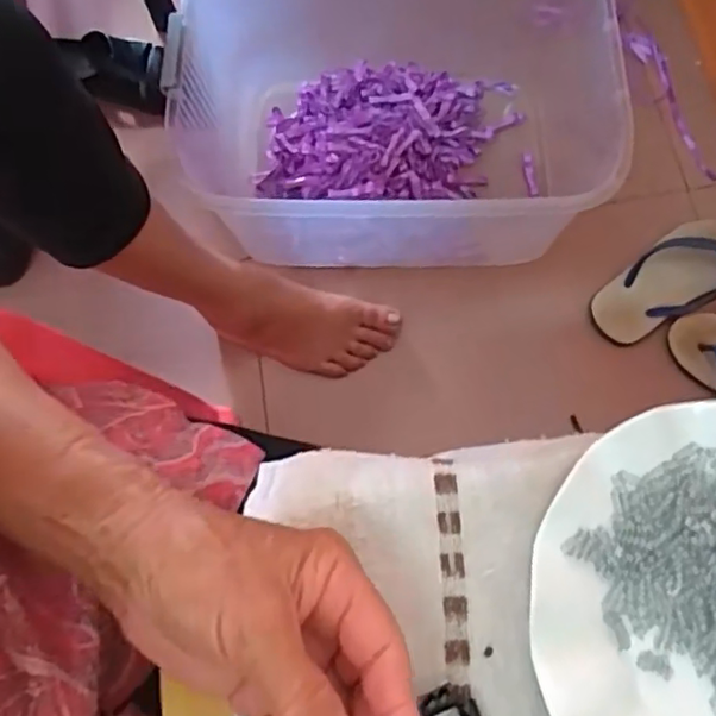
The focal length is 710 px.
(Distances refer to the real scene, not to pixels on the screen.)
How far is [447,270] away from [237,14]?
0.409m

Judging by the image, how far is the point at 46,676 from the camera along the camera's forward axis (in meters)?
0.345

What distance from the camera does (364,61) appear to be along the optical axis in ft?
3.027

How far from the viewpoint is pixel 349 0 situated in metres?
0.840

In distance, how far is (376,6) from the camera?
86.4 centimetres

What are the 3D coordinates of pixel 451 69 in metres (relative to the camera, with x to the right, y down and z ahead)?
(0.135, -0.414, 0.949)

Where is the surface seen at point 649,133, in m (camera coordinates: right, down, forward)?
(0.404, -0.311, 0.912)

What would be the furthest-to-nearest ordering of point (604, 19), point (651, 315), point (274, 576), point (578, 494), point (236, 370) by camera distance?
point (236, 370) → point (651, 315) → point (604, 19) → point (578, 494) → point (274, 576)

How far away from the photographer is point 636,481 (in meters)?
0.345

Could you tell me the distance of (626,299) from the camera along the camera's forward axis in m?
0.870

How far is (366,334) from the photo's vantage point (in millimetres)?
864

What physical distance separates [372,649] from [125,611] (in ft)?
0.330

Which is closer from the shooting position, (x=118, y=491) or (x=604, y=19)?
(x=118, y=491)

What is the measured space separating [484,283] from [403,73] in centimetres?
31.3

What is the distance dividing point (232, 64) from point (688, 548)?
2.562 feet

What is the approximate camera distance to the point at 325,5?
0.839 metres

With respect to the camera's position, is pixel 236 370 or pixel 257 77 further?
pixel 236 370

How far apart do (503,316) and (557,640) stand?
599 millimetres

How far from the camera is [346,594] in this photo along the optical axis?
0.310 meters

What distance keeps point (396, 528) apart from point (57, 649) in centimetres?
16.0

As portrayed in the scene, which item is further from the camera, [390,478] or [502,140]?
[502,140]

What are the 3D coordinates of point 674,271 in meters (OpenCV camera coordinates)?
(0.402, -0.113, 0.862)

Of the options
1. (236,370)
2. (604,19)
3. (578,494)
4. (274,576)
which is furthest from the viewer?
(236,370)
